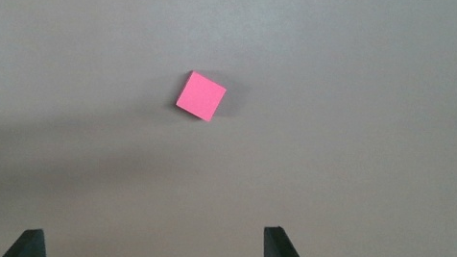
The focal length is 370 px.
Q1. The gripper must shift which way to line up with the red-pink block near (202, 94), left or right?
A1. right

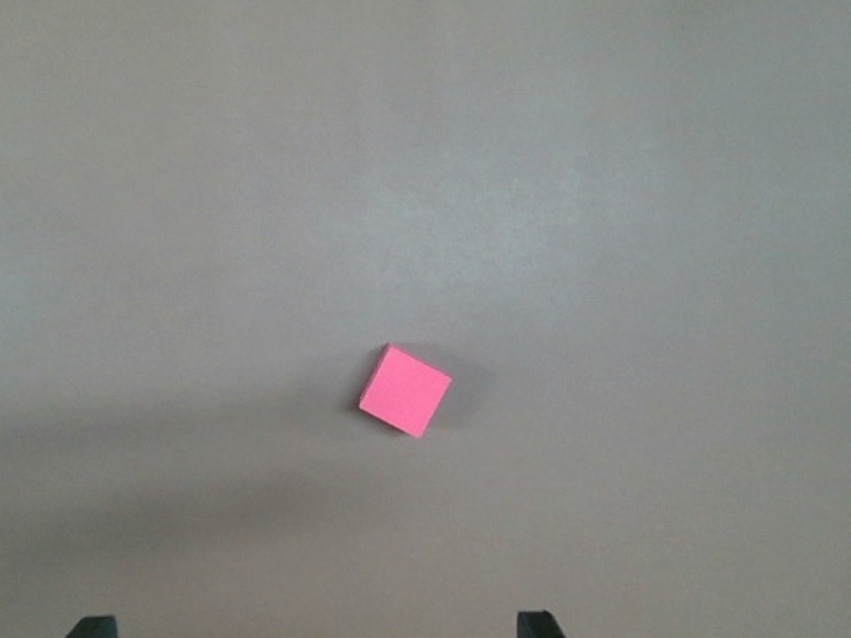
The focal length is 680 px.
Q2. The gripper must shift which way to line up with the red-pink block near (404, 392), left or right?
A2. right

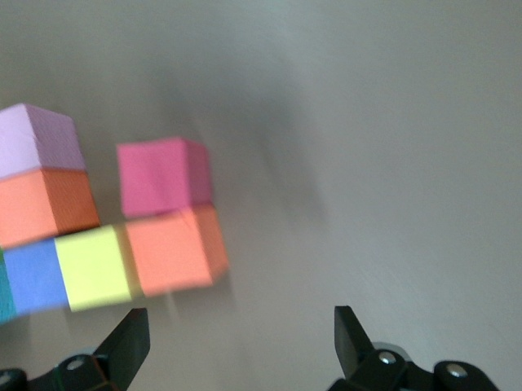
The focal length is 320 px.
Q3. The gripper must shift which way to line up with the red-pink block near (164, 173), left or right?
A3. left

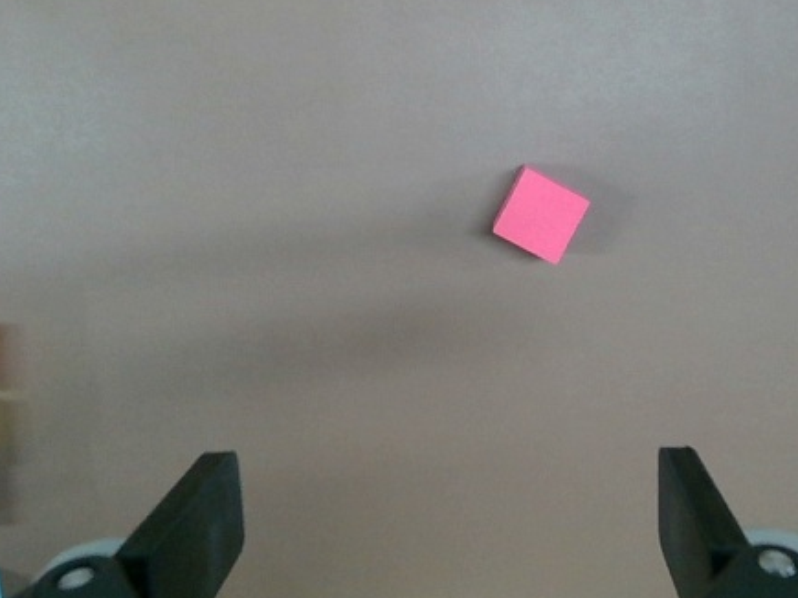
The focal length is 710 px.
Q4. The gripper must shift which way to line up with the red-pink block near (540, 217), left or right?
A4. right

